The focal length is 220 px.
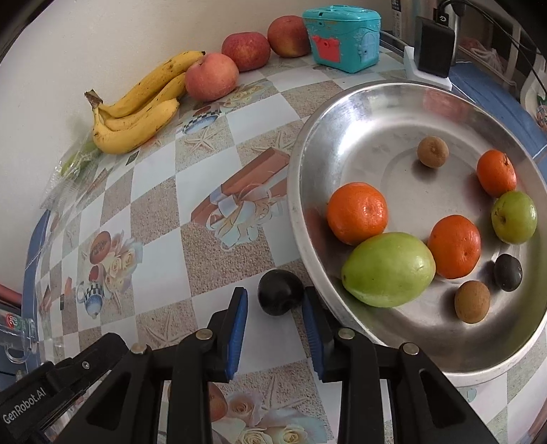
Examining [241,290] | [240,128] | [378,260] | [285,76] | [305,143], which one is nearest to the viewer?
[378,260]

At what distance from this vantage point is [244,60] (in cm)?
24.8

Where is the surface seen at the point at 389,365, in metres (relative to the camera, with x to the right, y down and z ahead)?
(0.043, 0.052, 0.059)

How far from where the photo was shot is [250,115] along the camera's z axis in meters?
0.21

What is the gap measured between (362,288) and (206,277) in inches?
4.15

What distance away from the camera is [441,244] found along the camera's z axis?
0.09 metres

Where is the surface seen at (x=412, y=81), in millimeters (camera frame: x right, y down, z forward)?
(128, -134, 140)

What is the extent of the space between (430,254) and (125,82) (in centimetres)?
48.6

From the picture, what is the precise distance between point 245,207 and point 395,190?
0.11m

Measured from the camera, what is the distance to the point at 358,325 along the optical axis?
82 millimetres

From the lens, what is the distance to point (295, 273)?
132mm

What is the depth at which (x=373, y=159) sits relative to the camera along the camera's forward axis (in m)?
0.15

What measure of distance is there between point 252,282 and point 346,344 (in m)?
0.08

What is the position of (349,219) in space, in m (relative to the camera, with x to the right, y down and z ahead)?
(0.039, -0.002, 0.109)

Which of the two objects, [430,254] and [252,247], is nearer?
[430,254]

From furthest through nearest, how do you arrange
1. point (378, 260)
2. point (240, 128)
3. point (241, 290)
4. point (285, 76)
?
1. point (285, 76)
2. point (240, 128)
3. point (241, 290)
4. point (378, 260)

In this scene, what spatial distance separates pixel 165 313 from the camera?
14.2 cm

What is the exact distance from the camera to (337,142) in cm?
15.1

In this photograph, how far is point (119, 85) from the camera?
0.889 ft

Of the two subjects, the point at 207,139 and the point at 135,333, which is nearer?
the point at 135,333

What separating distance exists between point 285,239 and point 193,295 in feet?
0.25

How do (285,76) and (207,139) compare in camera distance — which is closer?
(207,139)
